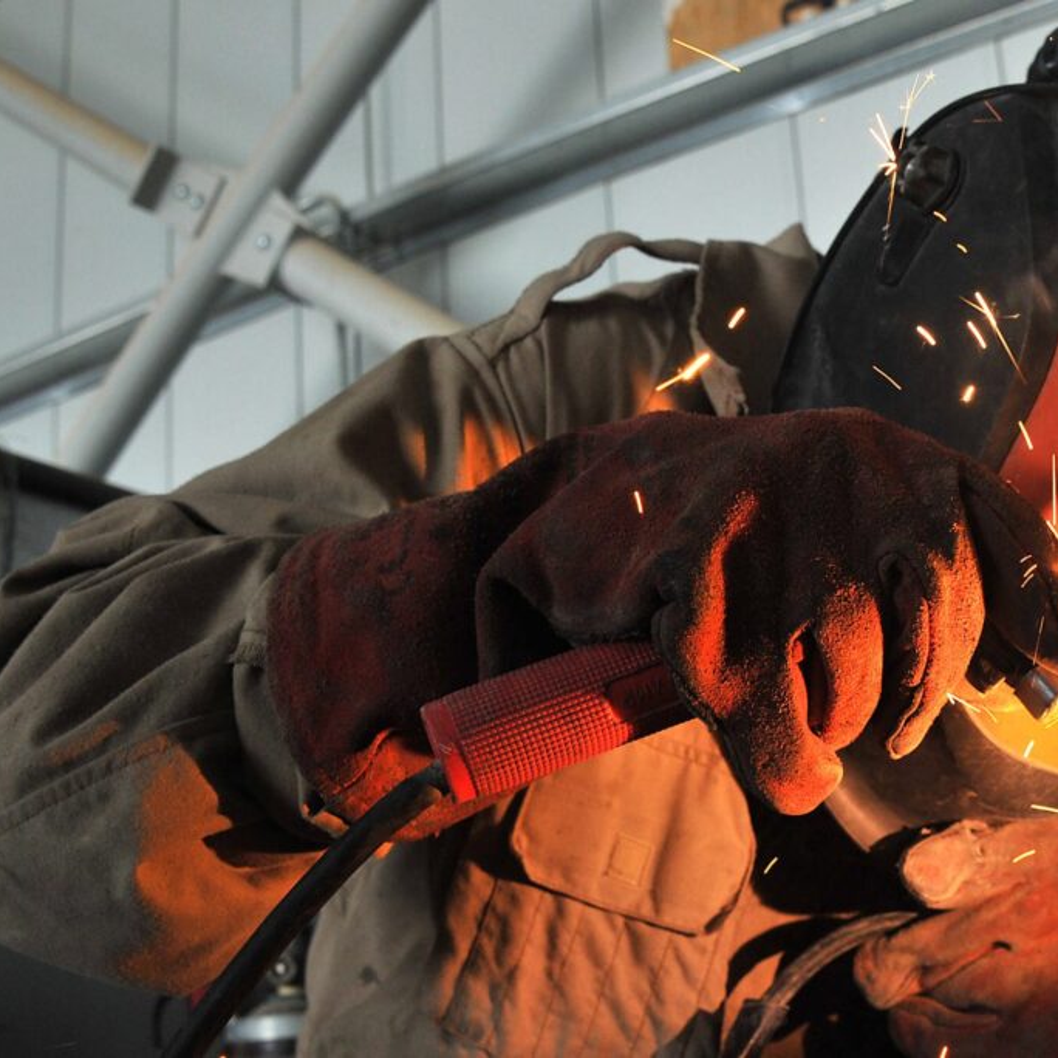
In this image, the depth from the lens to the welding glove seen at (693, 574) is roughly 0.758 meters.
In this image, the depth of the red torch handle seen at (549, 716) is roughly 0.783 meters.
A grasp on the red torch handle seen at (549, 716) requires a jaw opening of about 0.032 meters.
